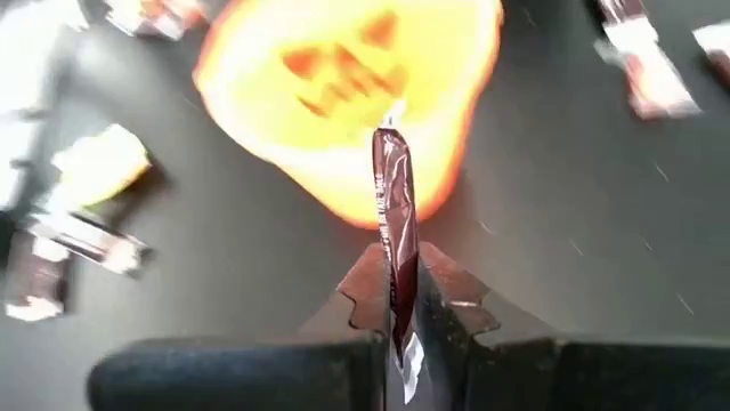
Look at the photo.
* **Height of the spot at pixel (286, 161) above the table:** 11.2 cm
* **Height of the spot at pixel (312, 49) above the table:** 7.1 cm
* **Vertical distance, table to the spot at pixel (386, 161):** 15.3 cm
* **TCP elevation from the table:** 13.3 cm
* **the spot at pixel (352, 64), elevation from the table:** 4.7 cm
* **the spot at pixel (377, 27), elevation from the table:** 7.1 cm
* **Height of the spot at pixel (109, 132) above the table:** 0.0 cm
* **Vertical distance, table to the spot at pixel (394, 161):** 15.2 cm
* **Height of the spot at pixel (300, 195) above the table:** 0.0 cm
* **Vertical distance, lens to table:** 23.8 cm
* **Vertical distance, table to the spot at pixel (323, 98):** 3.3 cm
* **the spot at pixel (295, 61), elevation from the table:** 7.2 cm
